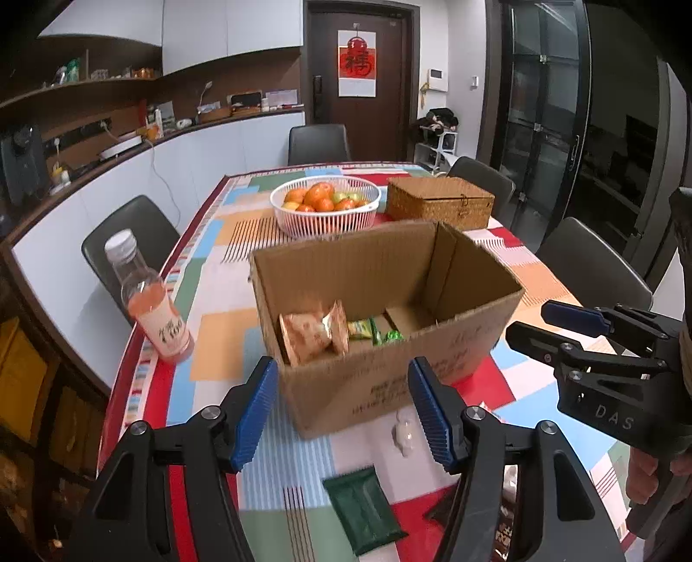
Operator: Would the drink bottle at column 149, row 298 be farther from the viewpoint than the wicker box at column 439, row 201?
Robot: No
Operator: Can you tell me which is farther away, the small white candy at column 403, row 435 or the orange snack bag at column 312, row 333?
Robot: The orange snack bag is more distant.
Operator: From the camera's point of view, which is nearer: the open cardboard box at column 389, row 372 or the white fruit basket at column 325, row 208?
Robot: The open cardboard box is nearer the lens.
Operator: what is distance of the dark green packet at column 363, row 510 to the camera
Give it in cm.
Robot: Looks like 19.0 centimetres.
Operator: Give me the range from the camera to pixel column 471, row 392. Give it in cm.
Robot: It's 29.3 centimetres away.
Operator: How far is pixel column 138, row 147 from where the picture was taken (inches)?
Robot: I'd estimate 35.8 inches.
